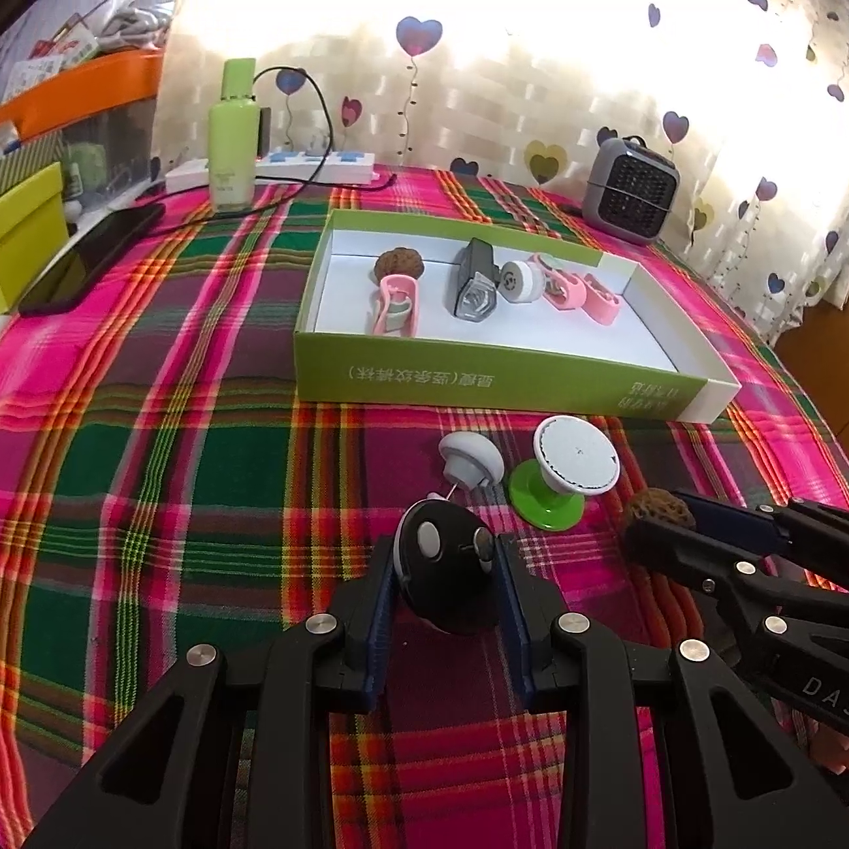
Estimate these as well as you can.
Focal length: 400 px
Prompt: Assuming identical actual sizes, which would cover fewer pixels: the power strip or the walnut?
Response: the power strip

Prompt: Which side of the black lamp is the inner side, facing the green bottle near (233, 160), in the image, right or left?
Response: left

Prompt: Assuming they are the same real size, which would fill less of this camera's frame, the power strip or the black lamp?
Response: the power strip

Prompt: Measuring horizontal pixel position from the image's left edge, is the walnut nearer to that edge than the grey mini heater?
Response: yes

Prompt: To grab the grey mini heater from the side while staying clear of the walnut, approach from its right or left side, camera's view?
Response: right

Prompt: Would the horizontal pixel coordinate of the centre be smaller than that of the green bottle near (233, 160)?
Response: no

